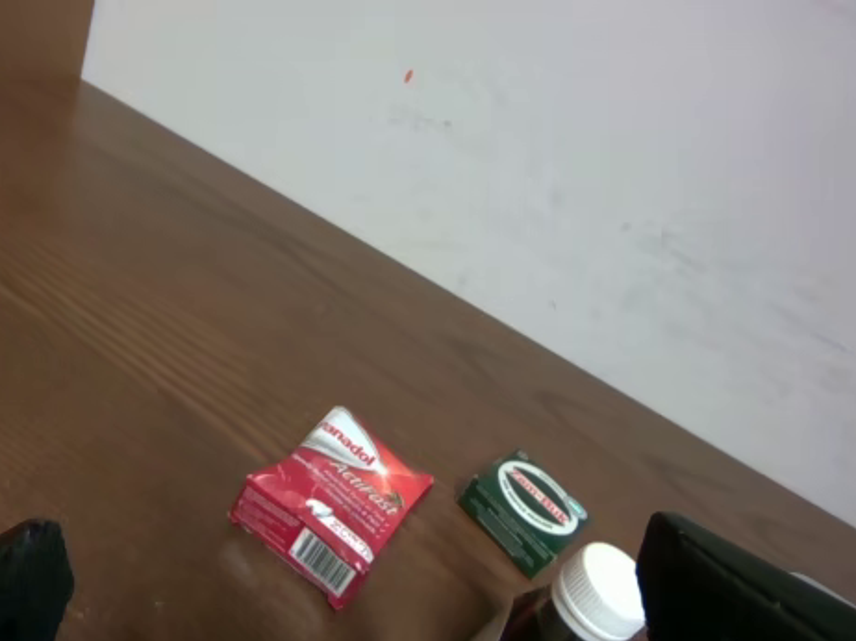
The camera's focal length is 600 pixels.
* **TCP to the white cap along tool axis:** 7 centimetres
* **wrist-cam fingertip alignment to the white cap:** Right 9 centimetres, then down 10 centimetres
